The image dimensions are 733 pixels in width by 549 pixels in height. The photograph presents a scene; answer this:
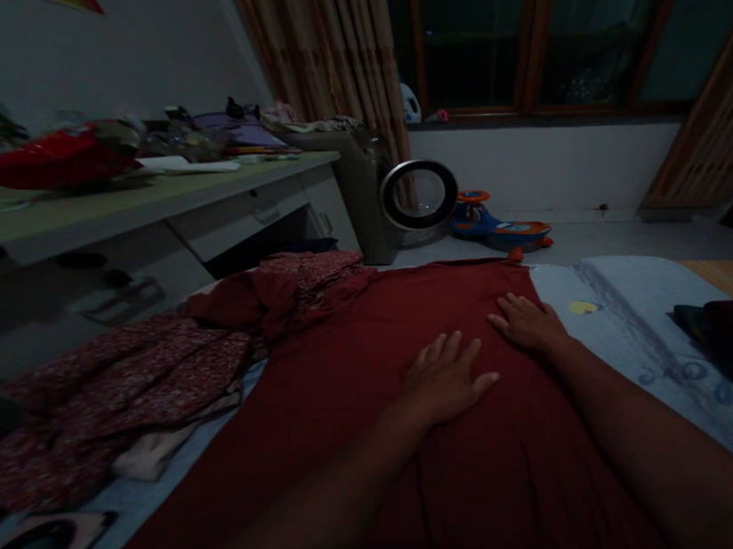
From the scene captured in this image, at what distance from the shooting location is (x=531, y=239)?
1.435m

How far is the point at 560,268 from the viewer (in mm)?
537

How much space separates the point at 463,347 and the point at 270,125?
4.883ft

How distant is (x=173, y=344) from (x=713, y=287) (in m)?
0.856

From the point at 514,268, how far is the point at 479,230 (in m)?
1.398

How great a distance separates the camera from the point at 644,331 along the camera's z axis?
322 millimetres

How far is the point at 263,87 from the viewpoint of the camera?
1.671m

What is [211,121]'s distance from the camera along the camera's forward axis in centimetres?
105.0

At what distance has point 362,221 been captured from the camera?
58.85 inches

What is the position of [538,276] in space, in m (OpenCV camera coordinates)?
(0.377, 0.005, 0.538)

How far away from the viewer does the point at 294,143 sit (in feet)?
4.285

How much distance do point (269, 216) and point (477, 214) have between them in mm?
1345

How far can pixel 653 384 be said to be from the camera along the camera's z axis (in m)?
0.261

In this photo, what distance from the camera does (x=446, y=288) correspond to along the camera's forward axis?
0.527m

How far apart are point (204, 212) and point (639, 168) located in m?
2.450

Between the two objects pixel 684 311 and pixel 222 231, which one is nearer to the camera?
pixel 684 311

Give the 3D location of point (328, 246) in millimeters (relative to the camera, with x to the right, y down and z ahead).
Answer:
(-105, -117, 942)

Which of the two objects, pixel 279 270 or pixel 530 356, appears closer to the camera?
pixel 530 356

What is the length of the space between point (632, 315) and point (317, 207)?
1.013 meters

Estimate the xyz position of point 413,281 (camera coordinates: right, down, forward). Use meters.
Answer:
(0.098, 0.020, 0.574)
